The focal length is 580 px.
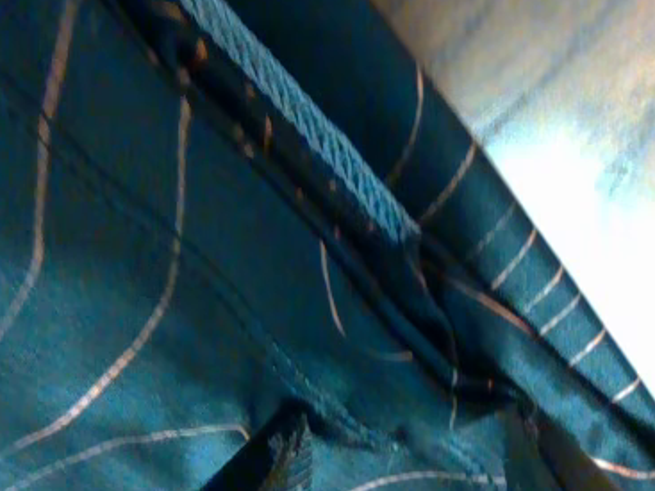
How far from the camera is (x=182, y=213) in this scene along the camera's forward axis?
87 millimetres

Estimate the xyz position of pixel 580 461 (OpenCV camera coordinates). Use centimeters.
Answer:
(3.1, 2.7, 6.9)

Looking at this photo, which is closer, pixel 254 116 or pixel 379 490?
pixel 254 116

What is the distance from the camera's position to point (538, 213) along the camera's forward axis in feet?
0.29

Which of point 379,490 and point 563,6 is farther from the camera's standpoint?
point 379,490

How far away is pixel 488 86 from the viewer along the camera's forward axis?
8.0cm

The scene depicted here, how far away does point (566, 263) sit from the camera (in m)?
0.09

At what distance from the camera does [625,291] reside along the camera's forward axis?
0.10m

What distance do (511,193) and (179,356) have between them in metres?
0.06

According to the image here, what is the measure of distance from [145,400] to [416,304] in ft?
0.16

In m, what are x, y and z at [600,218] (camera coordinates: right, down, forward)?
(0.045, -0.004, 0.090)

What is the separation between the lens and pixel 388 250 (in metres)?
0.09

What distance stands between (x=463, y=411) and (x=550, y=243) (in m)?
0.03

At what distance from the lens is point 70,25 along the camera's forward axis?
0.249ft

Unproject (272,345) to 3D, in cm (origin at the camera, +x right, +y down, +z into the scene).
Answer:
(-0.9, 1.6, 9.7)

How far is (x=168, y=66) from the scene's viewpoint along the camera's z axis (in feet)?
0.26

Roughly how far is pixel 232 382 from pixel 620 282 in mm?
69

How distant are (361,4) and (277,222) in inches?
1.29

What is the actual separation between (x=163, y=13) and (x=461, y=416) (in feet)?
0.26

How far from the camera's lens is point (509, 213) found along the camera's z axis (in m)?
0.09

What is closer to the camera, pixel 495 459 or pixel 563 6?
pixel 563 6
